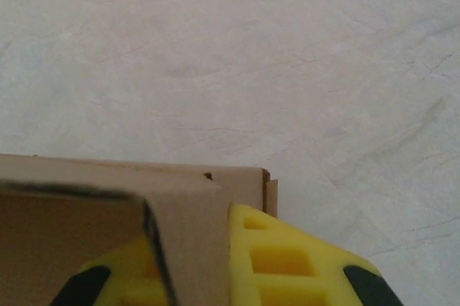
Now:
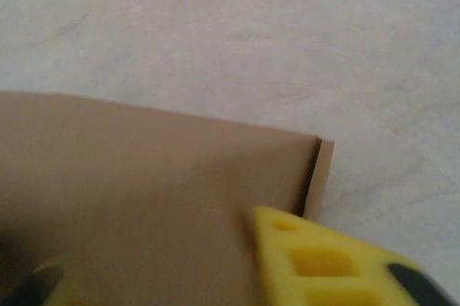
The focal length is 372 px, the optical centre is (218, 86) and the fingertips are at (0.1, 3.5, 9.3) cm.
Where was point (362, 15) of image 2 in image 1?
[305, 44]
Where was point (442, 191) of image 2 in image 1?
[378, 250]
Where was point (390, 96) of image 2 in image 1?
[331, 142]
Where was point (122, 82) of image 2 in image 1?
[55, 130]
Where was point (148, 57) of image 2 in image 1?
[82, 98]
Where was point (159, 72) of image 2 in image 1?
[95, 117]
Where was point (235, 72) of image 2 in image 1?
[175, 115]
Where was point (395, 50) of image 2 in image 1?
[337, 87]
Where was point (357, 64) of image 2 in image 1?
[299, 105]
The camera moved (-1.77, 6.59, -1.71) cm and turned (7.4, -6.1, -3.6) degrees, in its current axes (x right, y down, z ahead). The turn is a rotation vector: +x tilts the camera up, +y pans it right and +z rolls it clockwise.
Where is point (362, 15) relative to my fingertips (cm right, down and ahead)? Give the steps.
Match in image 1: (305, 44)
Lens distortion: small
Corrected for the turn = (305, 44) rotated by (-7.4, 6.1, 3.6) degrees = (348, 99)
Disparity in y = 99 - 15 = 84 px
Pixels from centre = 99 - 86 = 13 px
Depth = (focal length · move down - pixels from centre · move ahead) / disparity = (372 · 6.59 - 13 · (-1.71)) / 84 = (2451.48 - (-22.23)) / 84 = 2473.71 / 84 = 29.4 cm
Right of the camera = (x - centre x) · depth / focal length = (362 - 218) · 29.4 / 372 = 11.4 cm
Down from the camera = (y - centre y) · depth / focal length = (15 - 86) · 29.4 / 372 = -5.6 cm
Offset = (right, down, depth) - fingertips = (11.4, -5.6, 29.4) - (0.1, 3.5, 9.3) = (11.3, -9.1, 20.1) cm
Is that point where the fingertips would close? no
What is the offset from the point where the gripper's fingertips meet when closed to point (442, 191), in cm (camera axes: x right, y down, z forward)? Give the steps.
Match in image 1: (378, 250)
Lens distortion: small
Corrected for the turn = (378, 250) rotated by (-7.4, 6.1, 3.6) degrees = (428, 335)
Disparity in y = 335 - 191 = 144 px
Pixels from centre = 335 - 86 = 249 px
Depth = (focal length · move down - pixels from centre · move ahead) / disparity = (372 · 6.59 - 249 · (-1.71)) / 144 = (2451.48 - (-425.79)) / 144 = 2877.27 / 144 = 20.0 cm
Right of the camera ≈ 12.2 cm
Down from the camera ≈ 5.7 cm
Offset = (right, down, depth) - fingertips = (12.2, 5.7, 20.0) - (0.1, 3.5, 9.3) = (12.1, 2.2, 10.7) cm
Is that point where the fingertips would close? no
